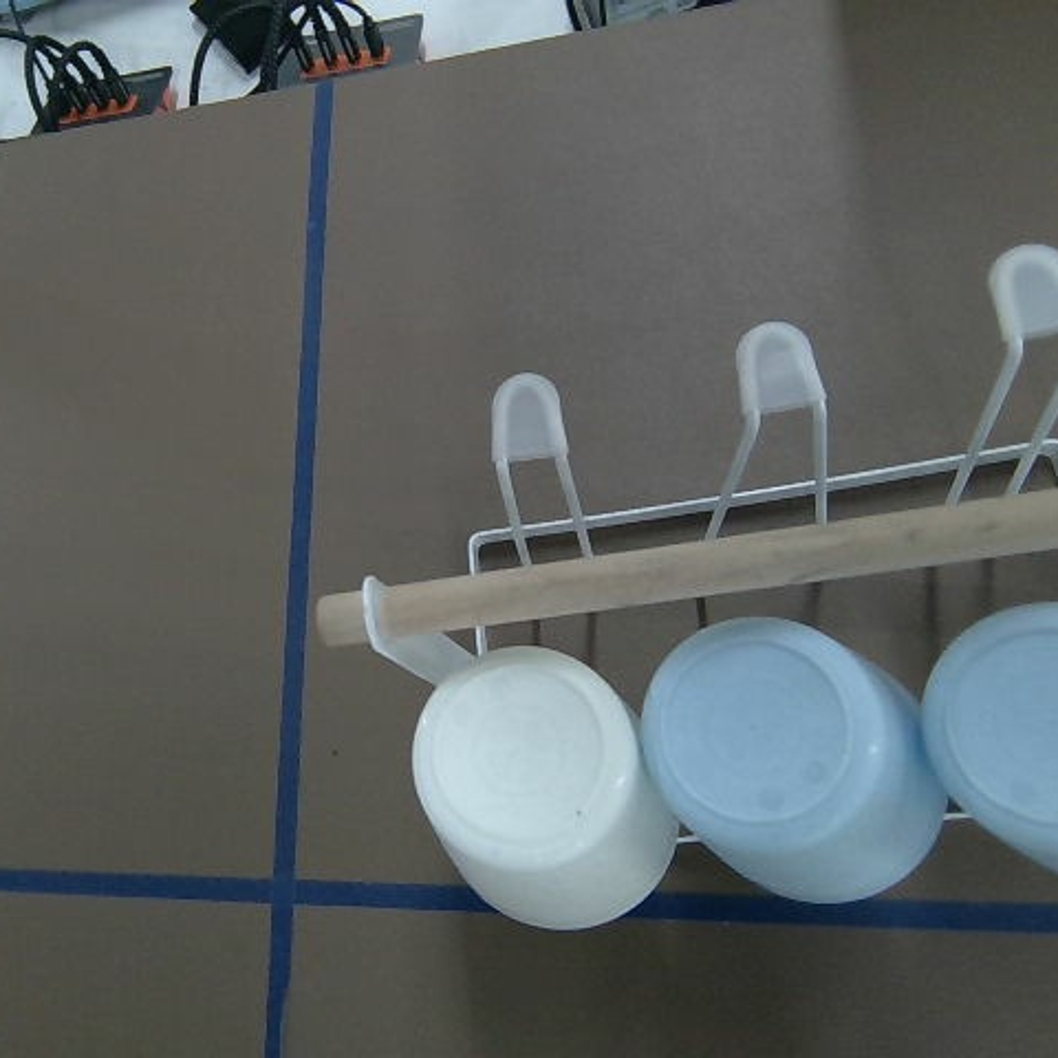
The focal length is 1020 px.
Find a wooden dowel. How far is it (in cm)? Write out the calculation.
Position in the image: (1050, 519)
Edges: (739, 536), (747, 590)
Apparent size = √((747 - 739)² + (590 - 536)²) = 55 px
Real size ≈ 1.3 cm
Depth = focal length · real size / apparent size = 1020 · 1.3 / 55 = 24.1 cm
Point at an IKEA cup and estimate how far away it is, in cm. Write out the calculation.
Position in the image: (545, 810)
Edges: (442, 840), (637, 743)
Apparent size = √((637 - 442)² + (840 - 743)²) = 218 px
Real size ≈ 5.4 cm
Depth = focal length · real size / apparent size = 1020 · 5.4 / 218 = 25.3 cm
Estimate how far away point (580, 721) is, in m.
0.252
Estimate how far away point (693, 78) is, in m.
0.470
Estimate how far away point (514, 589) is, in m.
0.249
